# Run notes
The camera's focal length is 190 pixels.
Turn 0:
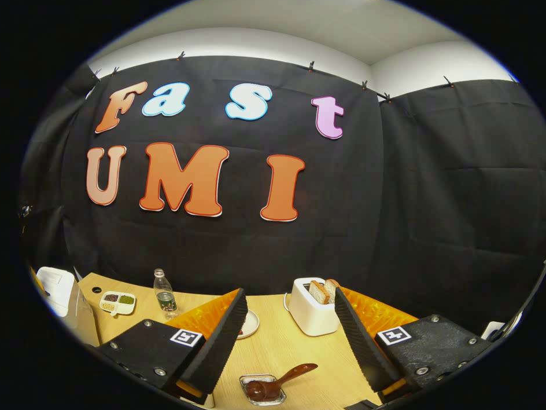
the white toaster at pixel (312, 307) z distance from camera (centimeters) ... 44
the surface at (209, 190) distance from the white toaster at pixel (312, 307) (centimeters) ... 60
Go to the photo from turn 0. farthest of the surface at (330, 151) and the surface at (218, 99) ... surface at (330, 151)
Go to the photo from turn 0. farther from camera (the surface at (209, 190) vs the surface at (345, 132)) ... surface at (345, 132)
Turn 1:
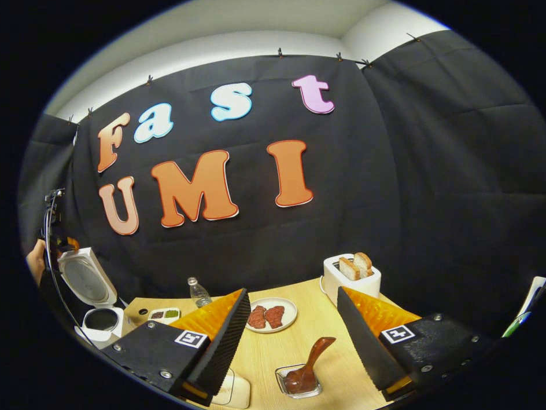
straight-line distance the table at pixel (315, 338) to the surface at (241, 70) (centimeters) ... 129
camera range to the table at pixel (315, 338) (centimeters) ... 40
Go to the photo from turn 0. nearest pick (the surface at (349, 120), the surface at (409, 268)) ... surface at (409, 268)
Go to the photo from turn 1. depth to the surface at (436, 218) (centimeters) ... 57
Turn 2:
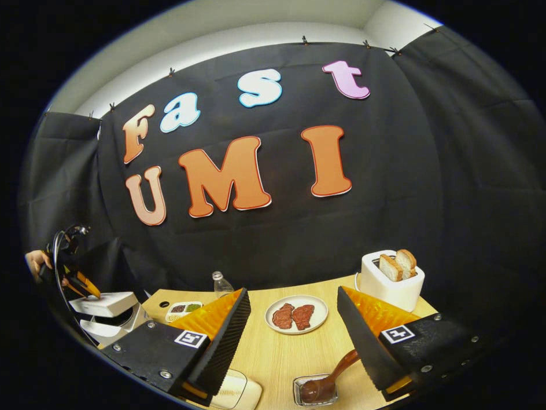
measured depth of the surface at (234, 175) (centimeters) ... 72
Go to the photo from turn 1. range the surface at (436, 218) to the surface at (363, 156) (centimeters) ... 49
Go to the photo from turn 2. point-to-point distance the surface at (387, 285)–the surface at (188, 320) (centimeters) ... 43
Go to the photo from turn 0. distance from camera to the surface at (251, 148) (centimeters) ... 74
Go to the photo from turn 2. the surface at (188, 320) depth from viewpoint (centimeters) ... 9
